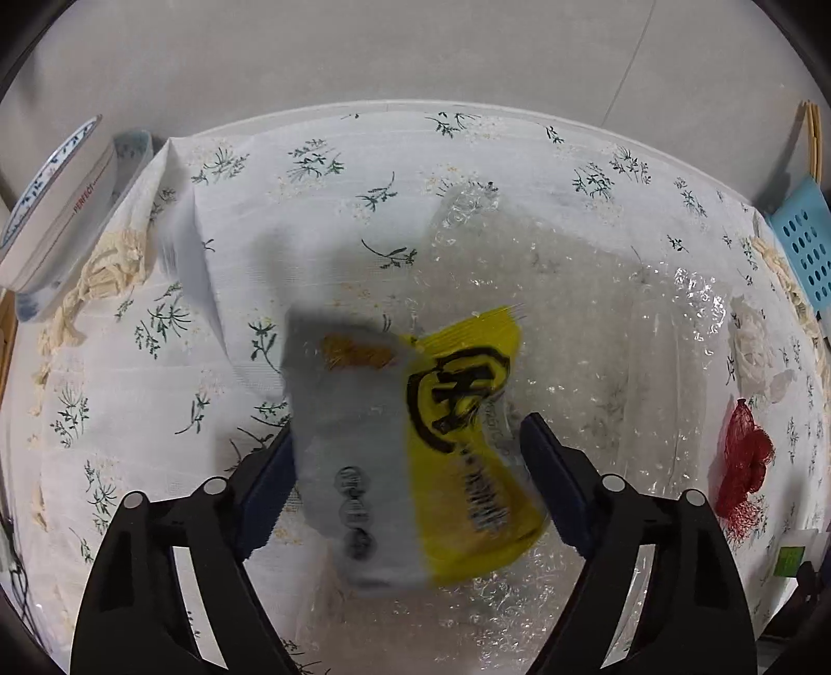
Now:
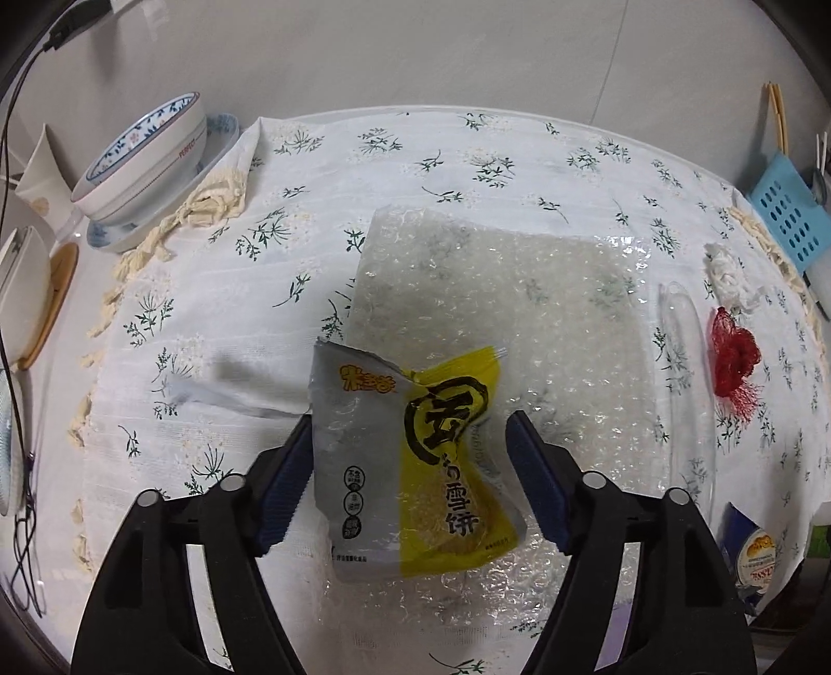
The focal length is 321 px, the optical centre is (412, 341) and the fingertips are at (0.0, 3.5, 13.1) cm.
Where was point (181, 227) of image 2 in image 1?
[86, 302]
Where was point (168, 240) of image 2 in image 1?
[76, 318]
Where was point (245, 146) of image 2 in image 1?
[143, 188]
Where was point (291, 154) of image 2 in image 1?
[208, 184]
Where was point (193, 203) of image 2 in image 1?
[89, 277]
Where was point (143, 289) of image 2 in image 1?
[60, 382]
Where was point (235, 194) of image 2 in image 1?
[133, 258]
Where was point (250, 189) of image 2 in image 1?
[154, 245]
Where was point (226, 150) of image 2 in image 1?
[127, 191]
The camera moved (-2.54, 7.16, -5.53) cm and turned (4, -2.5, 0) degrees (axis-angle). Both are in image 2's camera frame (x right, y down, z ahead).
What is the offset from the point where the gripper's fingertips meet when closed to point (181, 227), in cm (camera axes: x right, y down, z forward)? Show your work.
Same point in image 1: (86, 302)
Lens distortion: too large to triangulate
Depth ≈ 19.5 cm
Right of the camera ≈ -18.5 cm
Down from the camera ≈ -9.1 cm
Offset = (right, down, depth) − fingertips = (-18.5, -9.1, 19.5) − (0.0, 3.5, 13.1) = (-18.5, -12.6, 6.4) cm
Is that point where the fingertips would close? no
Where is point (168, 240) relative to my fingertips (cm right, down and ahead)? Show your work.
Same point in image 1: (76, 318)
Lens distortion: too large to triangulate
Depth ≈ 18.8 cm
Right of the camera ≈ -19.2 cm
Down from the camera ≈ -7.9 cm
Offset = (right, down, depth) − fingertips = (-19.2, -7.9, 18.8) − (0.0, 3.5, 13.1) = (-19.2, -11.4, 5.7) cm
Is that point where the fingertips would close? no
